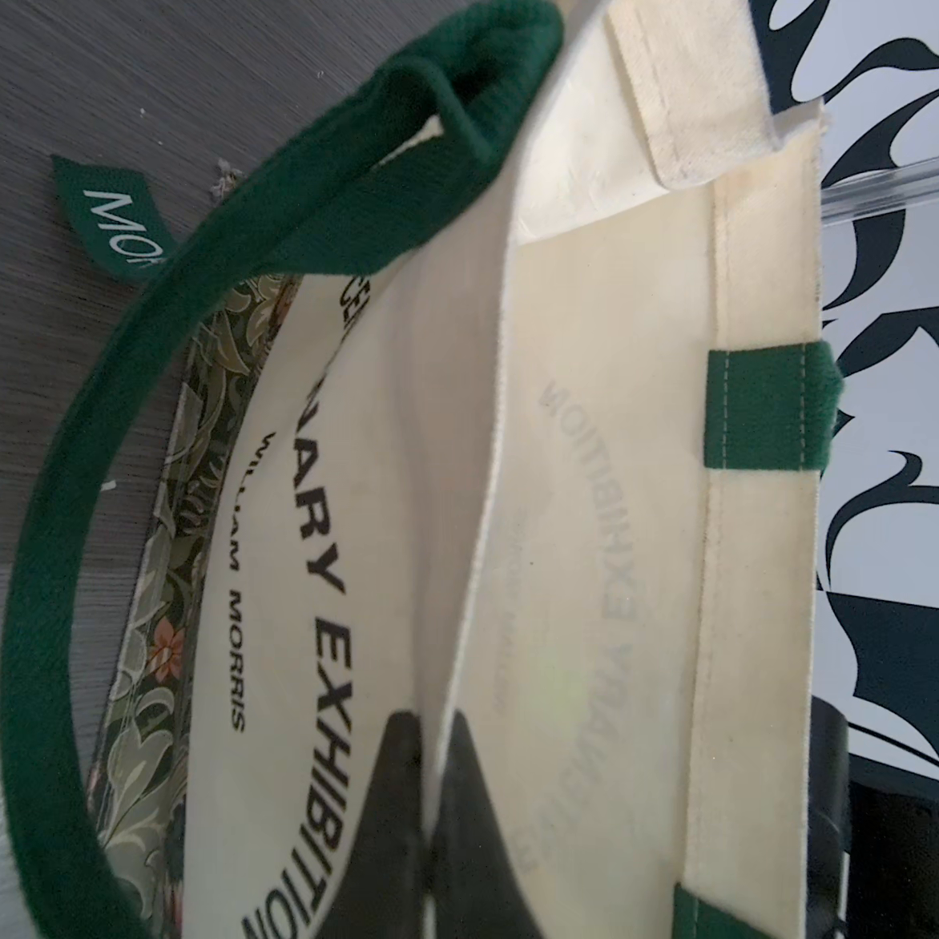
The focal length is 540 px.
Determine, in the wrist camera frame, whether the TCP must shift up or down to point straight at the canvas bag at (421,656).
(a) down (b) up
b
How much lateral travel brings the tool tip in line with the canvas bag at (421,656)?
0.2 cm right
